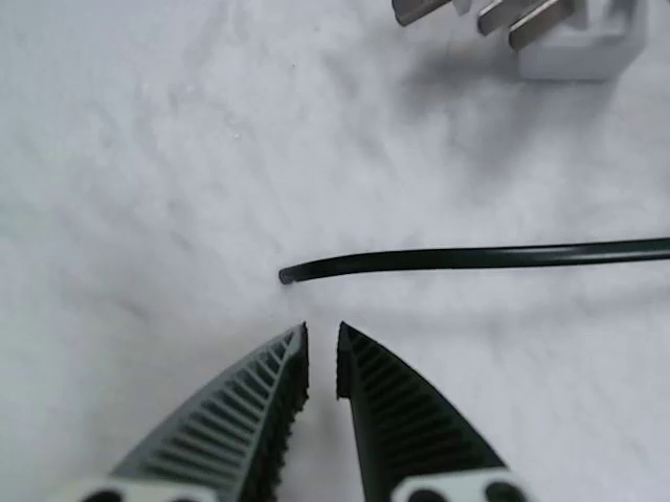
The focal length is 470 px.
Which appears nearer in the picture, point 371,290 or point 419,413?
point 419,413

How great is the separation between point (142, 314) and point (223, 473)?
78 millimetres

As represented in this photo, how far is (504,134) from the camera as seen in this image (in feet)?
0.413

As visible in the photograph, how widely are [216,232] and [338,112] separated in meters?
0.050

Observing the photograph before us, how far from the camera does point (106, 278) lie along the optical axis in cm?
14.9

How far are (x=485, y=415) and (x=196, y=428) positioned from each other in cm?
7.3

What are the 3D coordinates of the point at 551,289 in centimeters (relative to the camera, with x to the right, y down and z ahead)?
(5.7, 1.1, 12.0)

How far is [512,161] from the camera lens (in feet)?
0.410

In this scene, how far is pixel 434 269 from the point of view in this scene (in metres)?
0.123

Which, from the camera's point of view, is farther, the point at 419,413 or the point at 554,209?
the point at 554,209

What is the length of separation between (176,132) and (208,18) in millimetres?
37

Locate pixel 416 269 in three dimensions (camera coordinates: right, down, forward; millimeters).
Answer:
(24, 6, 124)

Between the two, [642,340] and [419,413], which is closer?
[419,413]

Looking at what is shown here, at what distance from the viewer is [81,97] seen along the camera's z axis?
0.523ft

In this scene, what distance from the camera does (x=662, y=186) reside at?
118 mm

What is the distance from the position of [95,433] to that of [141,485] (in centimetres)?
8.5

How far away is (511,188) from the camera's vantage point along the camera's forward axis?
0.409 ft

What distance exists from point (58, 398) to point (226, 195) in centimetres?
8.3

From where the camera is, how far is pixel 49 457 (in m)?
0.148

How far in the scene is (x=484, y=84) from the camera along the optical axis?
0.128 m

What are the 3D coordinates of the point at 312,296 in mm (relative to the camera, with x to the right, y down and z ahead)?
(-3, 14, 133)
